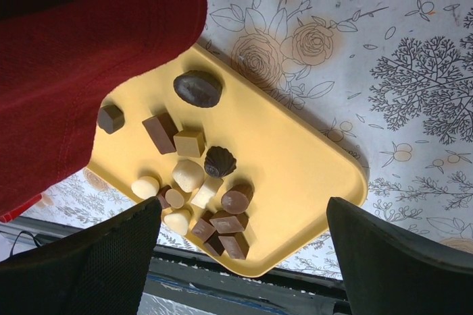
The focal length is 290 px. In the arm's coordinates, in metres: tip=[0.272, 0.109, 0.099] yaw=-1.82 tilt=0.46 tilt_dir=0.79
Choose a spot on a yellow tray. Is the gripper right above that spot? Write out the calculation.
Yellow tray: at (300, 171)
Where the gripper would land: (295, 120)
Error right in the picture ~ 0.008 m
Error up in the picture ~ -0.047 m
Picture right, in the arm's axes = (cos(yaw), sin(yaw)) = (cos(-1.82), sin(-1.82)) = (-0.247, -0.969)
Picture up, in the arm's axes = (-sin(yaw), cos(yaw)) = (0.969, -0.247)
Move = error right * picture right + error up * picture up = 0.008 * (-0.247, -0.969) + (-0.047) * (0.969, -0.247) = (-0.048, 0.004) m
Goal = tip + move = (0.272, 0.109) + (-0.048, 0.004) = (0.224, 0.113) m
Distance to move = sqrt((-0.048)**2 + 0.004**2) = 0.048 m
Lined up (within 0.02 m)? 0.048 >= 0.02, so no
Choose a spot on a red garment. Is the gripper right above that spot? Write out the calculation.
Red garment: at (46, 60)
Where the gripper would land: (295, 120)
Error right in the picture ~ -0.044 m
Error up in the picture ~ 0.079 m
Picture right, in the arm's axes = (cos(yaw), sin(yaw)) = (cos(-1.82), sin(-1.82)) = (-0.247, -0.969)
Picture up, in the arm's axes = (-sin(yaw), cos(yaw)) = (0.969, -0.247)
Move = error right * picture right + error up * picture up = -0.044 * (-0.247, -0.969) + 0.079 * (0.969, -0.247) = (0.087, 0.023) m
Goal = tip + move = (0.272, 0.109) + (0.087, 0.023) = (0.359, 0.132) m
Distance to move = sqrt(0.087**2 + 0.023**2) = 0.090 m
Lined up (within 0.02 m)? 0.090 >= 0.02, so no
